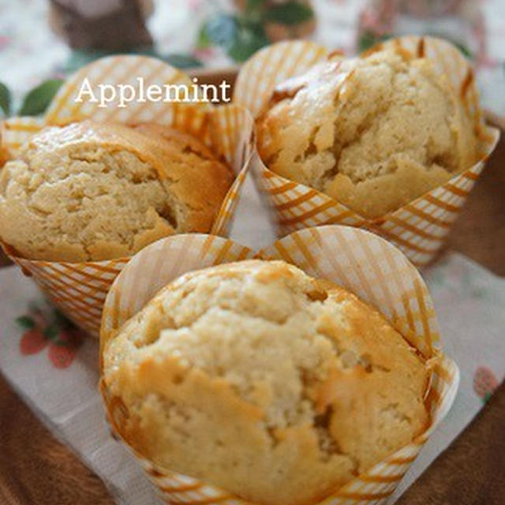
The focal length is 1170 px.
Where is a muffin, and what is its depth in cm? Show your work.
Pixel: (368, 131)
Opposite edges: (258, 129), (474, 132)
Apparent size = sqrt((474 - 258)^2 + (132 - 129)^2) = 216 px
Real size: about 6.4 cm
Depth = focal length * real size / apparent size = 1170 * 6.4 / 216 = 34.7 cm
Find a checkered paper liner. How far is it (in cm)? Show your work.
Pixel: (323, 209)
Opposite edges: (236, 91), (463, 200)
Apparent size = sqrt((463 - 236)^2 + (200 - 91)^2) = 252 px
Real size: about 7.7 cm
Depth = focal length * real size / apparent size = 1170 * 7.7 / 252 = 35.8 cm
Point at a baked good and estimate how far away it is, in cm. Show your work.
Pixel: (263, 383)
Opposite edges: (104, 361), (424, 404)
Apparent size = sqrt((424 - 104)^2 + (404 - 361)^2) = 323 px
Real size: about 7.8 cm
Depth = focal length * real size / apparent size = 1170 * 7.8 / 323 = 28.3 cm
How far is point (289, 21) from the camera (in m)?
0.495
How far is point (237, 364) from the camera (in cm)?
27.8
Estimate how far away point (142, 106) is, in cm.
38.1
